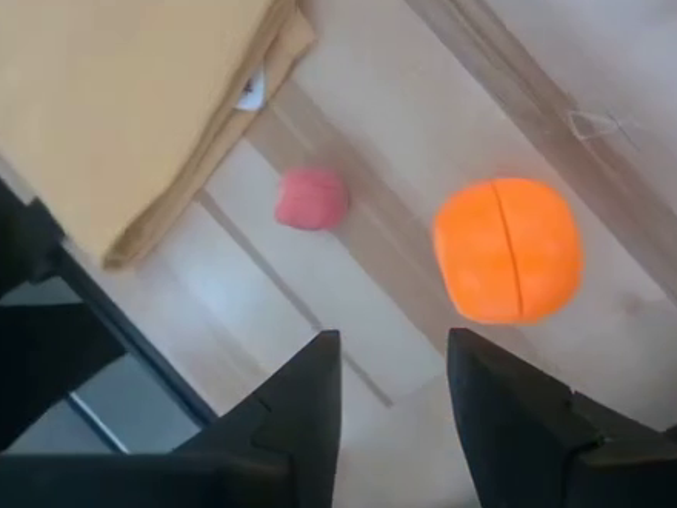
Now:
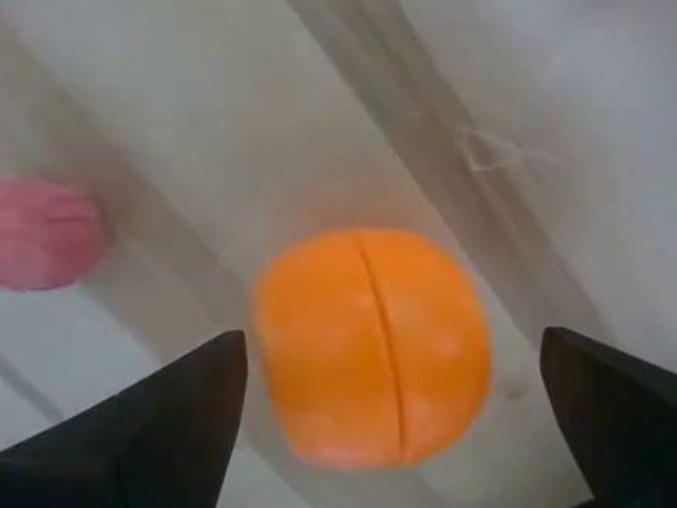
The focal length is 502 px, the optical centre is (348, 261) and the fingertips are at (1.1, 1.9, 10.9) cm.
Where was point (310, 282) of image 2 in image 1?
[463, 206]
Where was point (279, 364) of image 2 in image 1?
[447, 260]
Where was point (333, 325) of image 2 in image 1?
[476, 236]
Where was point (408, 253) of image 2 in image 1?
[524, 187]
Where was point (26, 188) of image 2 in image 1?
[310, 173]
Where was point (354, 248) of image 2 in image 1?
[491, 189]
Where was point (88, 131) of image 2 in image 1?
[340, 141]
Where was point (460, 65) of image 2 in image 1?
[563, 70]
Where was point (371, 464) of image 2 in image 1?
[502, 319]
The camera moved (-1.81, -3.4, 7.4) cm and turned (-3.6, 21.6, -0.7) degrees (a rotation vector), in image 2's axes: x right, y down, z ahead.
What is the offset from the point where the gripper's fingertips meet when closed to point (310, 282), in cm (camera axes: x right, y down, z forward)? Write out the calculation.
In image 1: (463, 206)
Lens distortion: small
Without the rotation = (463, 206) rotated by (3.6, -21.6, 0.7) degrees = (272, 175)
Shift in y = 175 − 282 = -107 px
Pixels from centre = 175 − 261 = -86 px
Depth = (focal length × move down − pixels from centre × move ahead) / shift = (502 × (-3.4) − (-86) × 7.4) / (-107) = (-1706.8 − (-636.4)) / (-107) = -1070.4 / (-107) = 10.0 cm
Right of the camera = (x − centre x) × depth / focal length = (310 − 348) × 10.0 / 502 = -0.8 cm
Down from the camera = (y − centre y) × depth / focal length = (282 − 261) × 10.0 / 502 = 0.4 cm
From the fingertips = (right, down, depth) − fingertips = (-0.8, 0.4, 10.0) − (1.1, 1.9, 10.9) = (-1.9, -1.5, -0.9) cm
Between the fingers? maybe
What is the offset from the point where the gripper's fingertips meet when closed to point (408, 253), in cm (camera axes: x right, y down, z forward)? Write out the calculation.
In image 1: (524, 187)
Lens distortion: small
Without the rotation = (524, 187) rotated by (3.6, -21.6, 0.7) degrees = (330, 160)
Shift in y = 160 − 253 = -93 px
Pixels from centre = 160 − 261 = -101 px
Depth = (focal length × move down − pixels from centre × move ahead) / shift = (502 × (-3.4) − (-101) × 7.4) / (-93) = (-1706.8 − (-747.4)) / (-93) = -959.4 / (-93) = 10.3 cm
Right of the camera = (x − centre x) × depth / focal length = (408 − 348) × 10.3 / 502 = 1.2 cm
Down from the camera = (y − centre y) × depth / focal length = (253 − 261) × 10.3 / 502 = -0.2 cm
From the fingertips = (right, down, depth) − fingertips = (1.2, -0.2, 10.3) − (1.1, 1.9, 10.9) = (0.1, -2.1, -0.6) cm
Between the fingers? no
